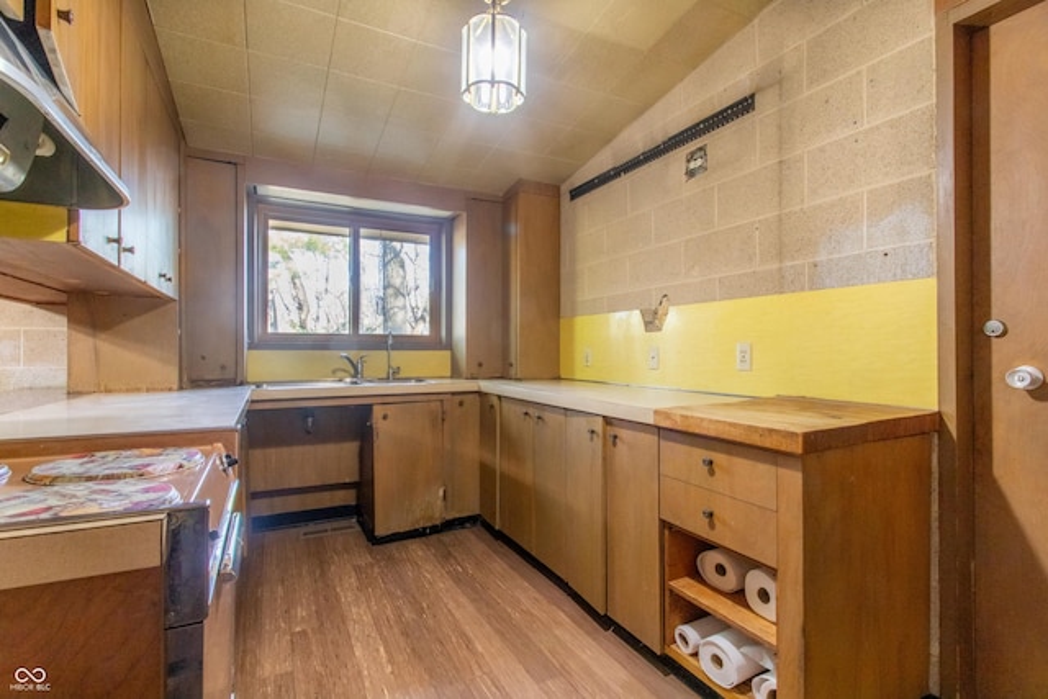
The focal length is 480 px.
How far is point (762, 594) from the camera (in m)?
1.381
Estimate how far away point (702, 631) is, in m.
1.587
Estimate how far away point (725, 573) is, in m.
1.516
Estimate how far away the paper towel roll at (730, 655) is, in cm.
143.8
